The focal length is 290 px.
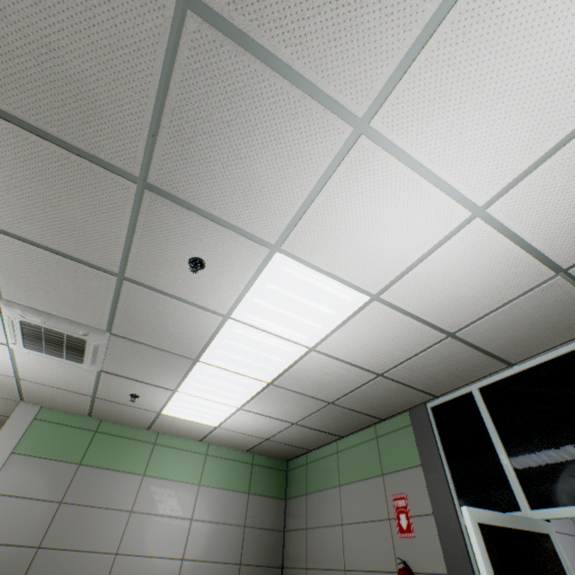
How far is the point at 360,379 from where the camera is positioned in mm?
3592

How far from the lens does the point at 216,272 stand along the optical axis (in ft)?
7.97

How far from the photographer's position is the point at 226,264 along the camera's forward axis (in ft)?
7.73

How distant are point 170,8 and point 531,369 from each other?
420 centimetres

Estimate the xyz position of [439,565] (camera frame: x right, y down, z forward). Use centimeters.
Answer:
(163, 298, 309)

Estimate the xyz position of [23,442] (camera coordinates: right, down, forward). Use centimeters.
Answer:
(-408, 240, 445)

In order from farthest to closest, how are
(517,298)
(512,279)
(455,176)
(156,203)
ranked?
(517,298)
(512,279)
(156,203)
(455,176)

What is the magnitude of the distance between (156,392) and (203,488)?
2.45 meters

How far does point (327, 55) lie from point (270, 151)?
535 mm

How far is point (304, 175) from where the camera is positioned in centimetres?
180

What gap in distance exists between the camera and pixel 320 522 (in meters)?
4.82

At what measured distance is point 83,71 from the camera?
1.48 metres

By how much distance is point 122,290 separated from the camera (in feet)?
8.70

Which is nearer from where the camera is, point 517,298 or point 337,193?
point 337,193

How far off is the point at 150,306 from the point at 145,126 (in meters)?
1.68

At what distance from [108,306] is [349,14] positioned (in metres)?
2.92

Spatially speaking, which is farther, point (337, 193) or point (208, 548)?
point (208, 548)

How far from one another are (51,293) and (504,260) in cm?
394

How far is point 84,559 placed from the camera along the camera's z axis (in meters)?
4.06

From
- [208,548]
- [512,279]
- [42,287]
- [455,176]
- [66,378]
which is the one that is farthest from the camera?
[208,548]

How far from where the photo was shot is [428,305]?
2.57 meters

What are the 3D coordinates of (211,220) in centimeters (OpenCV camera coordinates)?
(-55, -48, 208)

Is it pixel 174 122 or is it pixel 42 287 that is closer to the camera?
pixel 174 122
